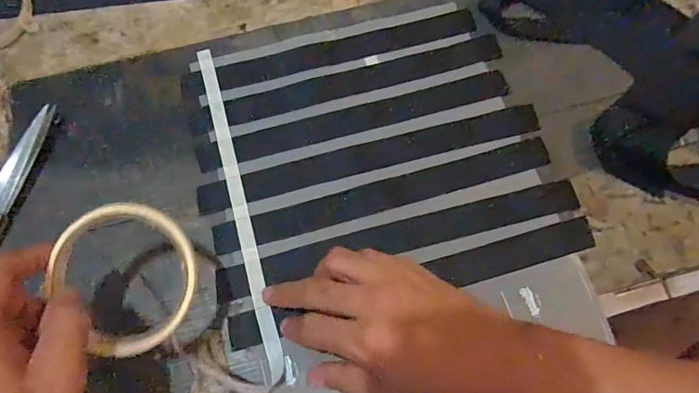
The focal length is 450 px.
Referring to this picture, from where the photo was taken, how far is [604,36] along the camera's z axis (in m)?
0.442

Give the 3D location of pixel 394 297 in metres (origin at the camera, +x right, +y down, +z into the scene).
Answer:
(0.026, 0.062, 0.288)

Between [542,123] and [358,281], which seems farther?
[542,123]

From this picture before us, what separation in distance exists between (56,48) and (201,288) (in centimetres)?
26.3

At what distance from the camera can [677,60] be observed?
0.434m

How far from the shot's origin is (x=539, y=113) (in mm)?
411

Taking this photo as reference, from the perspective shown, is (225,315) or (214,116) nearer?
(225,315)

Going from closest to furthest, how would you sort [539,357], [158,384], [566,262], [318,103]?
[539,357] → [158,384] → [566,262] → [318,103]

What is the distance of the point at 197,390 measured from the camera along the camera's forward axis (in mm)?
320

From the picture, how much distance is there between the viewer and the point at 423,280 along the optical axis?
12.01 inches

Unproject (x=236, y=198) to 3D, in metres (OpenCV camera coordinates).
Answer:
(-0.095, 0.001, 0.364)

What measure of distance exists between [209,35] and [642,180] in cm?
39.3

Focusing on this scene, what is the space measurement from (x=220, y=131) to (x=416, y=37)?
0.203 metres

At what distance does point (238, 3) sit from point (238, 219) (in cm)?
21.4

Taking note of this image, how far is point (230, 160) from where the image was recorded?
1.229 ft

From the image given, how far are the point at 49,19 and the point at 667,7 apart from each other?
1.863ft

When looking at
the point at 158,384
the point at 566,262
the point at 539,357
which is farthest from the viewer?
the point at 566,262

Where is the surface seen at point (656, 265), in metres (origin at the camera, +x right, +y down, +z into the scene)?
(0.232, 0.052, 0.376)

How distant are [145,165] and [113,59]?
0.111 meters

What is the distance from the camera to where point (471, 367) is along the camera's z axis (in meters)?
0.286

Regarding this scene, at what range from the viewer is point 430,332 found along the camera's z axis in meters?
0.290

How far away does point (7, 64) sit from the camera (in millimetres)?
373
